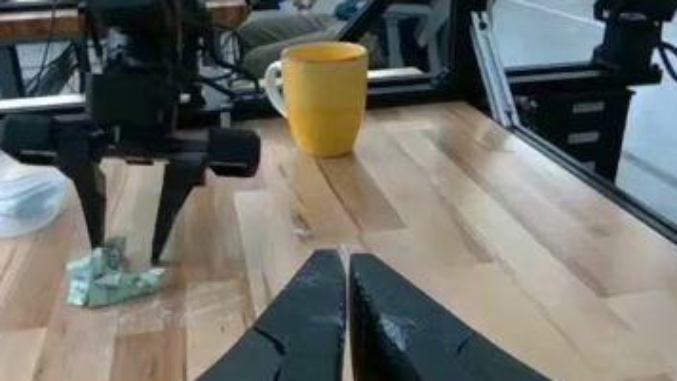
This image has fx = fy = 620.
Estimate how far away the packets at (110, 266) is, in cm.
44.4
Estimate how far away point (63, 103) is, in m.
0.79
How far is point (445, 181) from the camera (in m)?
0.57
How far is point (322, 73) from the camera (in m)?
0.59
